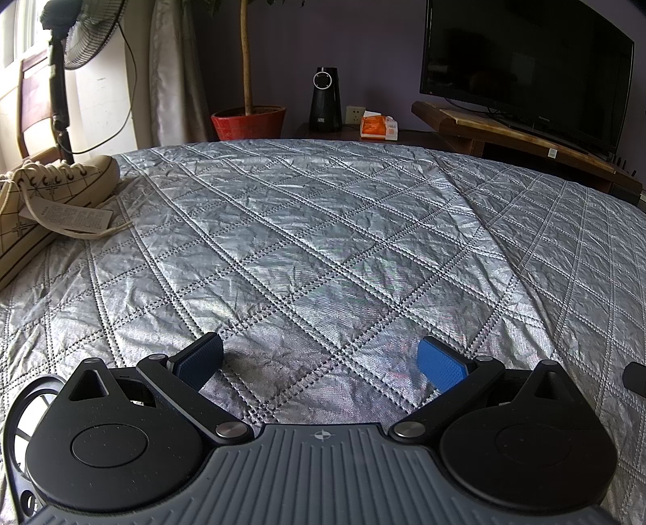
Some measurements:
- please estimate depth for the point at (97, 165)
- 30.1 cm.
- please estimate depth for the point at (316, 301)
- 18.7 cm.
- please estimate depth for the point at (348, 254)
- 22.6 cm.
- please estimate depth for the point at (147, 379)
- 7.7 cm.
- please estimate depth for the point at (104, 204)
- 29.8 cm.
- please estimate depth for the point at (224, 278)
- 20.2 cm.
